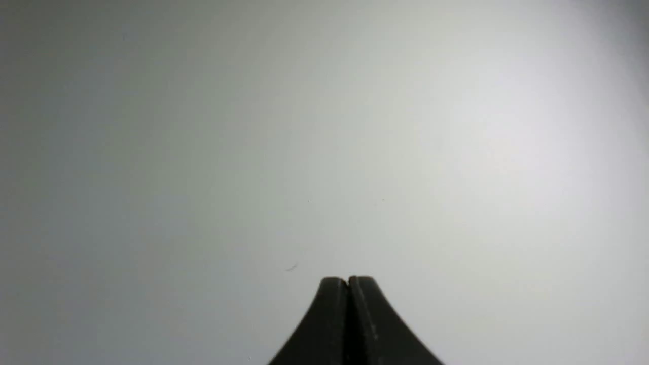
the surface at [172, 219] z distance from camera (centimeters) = 39.5
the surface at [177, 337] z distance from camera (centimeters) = 37.8
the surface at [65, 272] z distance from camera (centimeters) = 37.5
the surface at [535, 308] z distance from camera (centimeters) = 43.4
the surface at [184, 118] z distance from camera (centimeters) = 41.2
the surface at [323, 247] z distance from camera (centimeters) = 41.2
